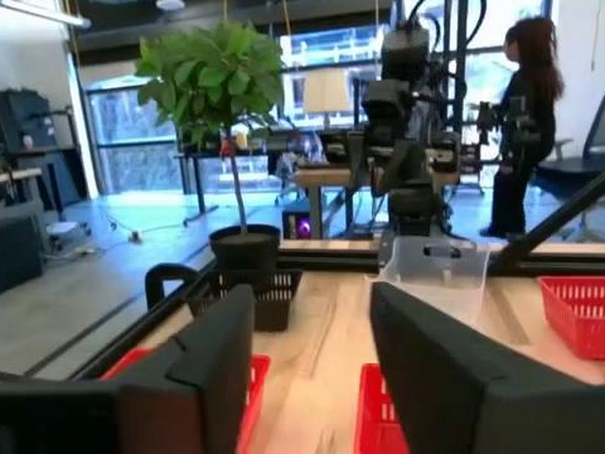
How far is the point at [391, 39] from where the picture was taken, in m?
0.539 m
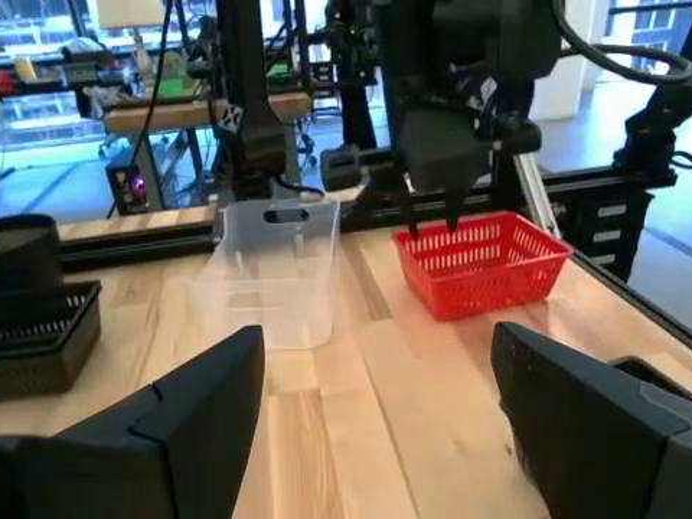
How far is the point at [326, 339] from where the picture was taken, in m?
0.447 m
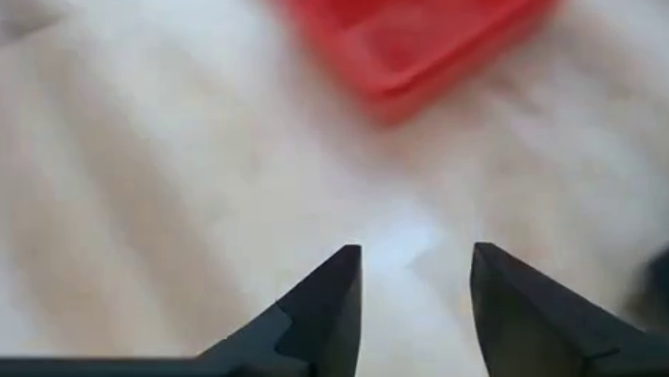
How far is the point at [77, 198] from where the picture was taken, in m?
0.247 m
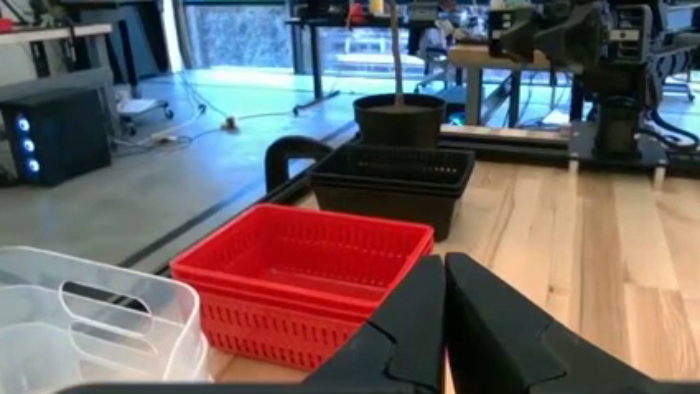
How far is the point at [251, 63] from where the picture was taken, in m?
5.208 m
